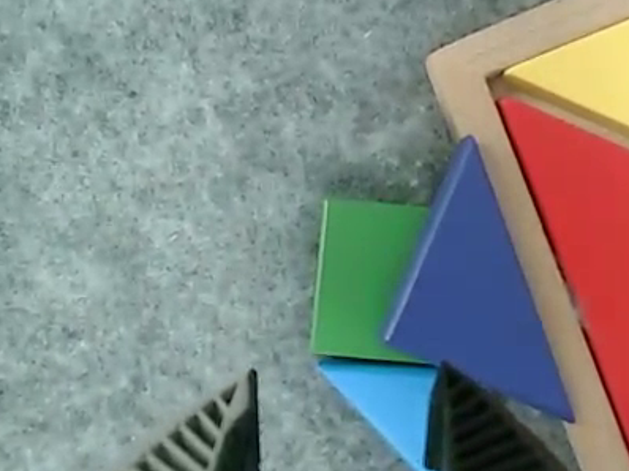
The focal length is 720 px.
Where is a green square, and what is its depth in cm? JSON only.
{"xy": [369, 236], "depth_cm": 15.8}
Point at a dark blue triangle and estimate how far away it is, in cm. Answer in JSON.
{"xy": [463, 310], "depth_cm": 15.0}
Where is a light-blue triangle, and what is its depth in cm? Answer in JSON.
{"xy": [391, 394], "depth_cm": 15.9}
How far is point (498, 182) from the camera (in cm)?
15.5
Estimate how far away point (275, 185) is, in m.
0.173
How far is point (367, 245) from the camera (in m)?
0.158
